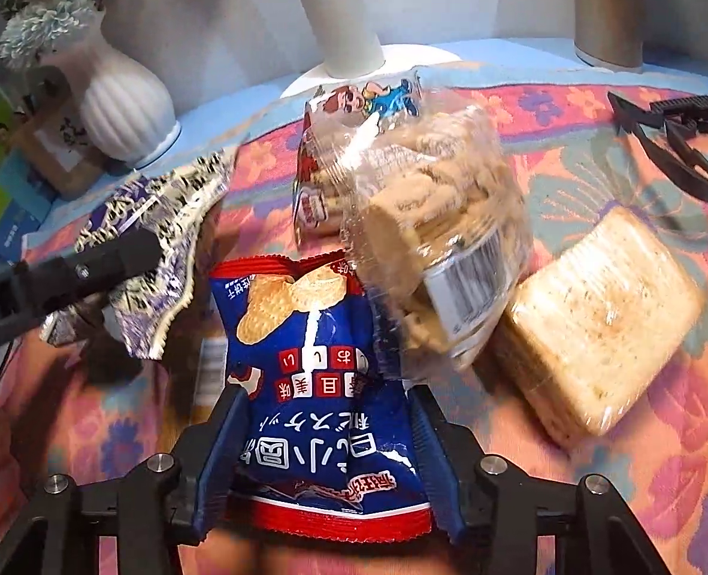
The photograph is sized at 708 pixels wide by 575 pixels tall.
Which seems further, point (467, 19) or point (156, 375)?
point (467, 19)

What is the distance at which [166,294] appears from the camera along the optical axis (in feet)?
0.410

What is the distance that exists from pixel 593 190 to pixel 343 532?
0.629 ft

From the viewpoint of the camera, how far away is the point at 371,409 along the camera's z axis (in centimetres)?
10.8

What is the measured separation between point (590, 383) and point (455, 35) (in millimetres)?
343

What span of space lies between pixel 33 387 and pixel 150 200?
0.641ft

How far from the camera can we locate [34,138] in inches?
10.45

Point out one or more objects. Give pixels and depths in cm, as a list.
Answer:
- blue-and-red cracker bag (314, 377): 10.5 cm
- brown box (51, 156): 29.3 cm

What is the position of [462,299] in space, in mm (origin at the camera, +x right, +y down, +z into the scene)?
(28, 3, 91)

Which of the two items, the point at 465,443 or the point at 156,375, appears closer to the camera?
the point at 465,443

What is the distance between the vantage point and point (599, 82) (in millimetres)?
193

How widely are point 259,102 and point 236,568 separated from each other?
0.362m

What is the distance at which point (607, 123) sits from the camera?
17.5 cm

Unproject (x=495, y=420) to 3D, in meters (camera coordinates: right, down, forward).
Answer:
(0.053, 0.049, 0.124)

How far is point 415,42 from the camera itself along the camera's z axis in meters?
0.302

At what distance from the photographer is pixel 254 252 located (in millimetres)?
196

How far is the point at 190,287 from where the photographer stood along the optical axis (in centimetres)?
12.8

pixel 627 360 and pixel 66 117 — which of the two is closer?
pixel 627 360
